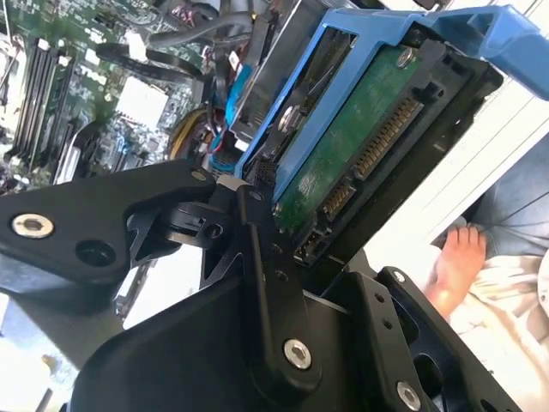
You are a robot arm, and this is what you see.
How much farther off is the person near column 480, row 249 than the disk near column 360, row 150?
It's 582 mm farther away.
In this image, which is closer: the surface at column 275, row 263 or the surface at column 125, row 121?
It looks like the surface at column 275, row 263 is nearer.
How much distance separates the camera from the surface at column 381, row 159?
Maybe 95 mm.
